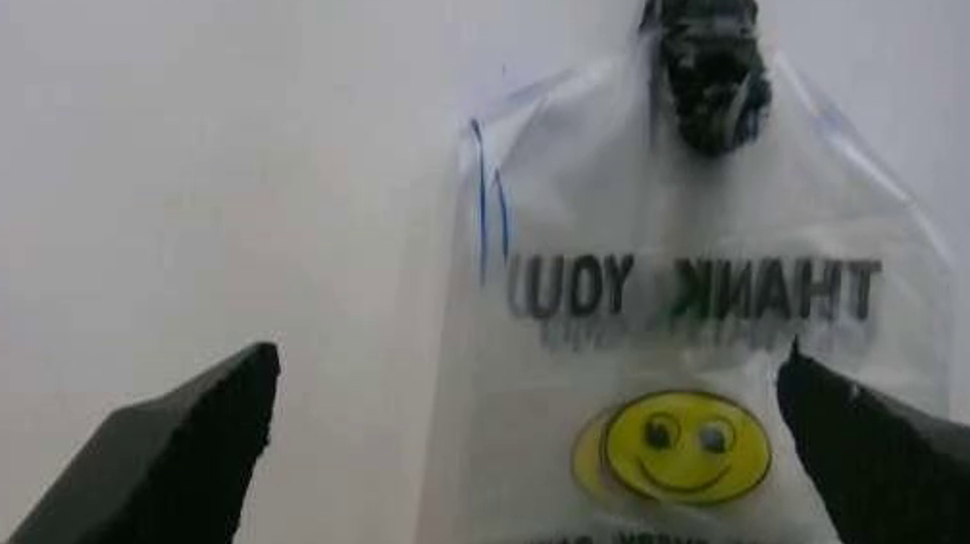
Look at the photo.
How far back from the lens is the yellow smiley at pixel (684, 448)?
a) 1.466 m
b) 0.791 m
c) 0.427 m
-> c)
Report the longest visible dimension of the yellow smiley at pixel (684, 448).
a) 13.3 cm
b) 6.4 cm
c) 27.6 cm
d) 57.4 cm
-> a)
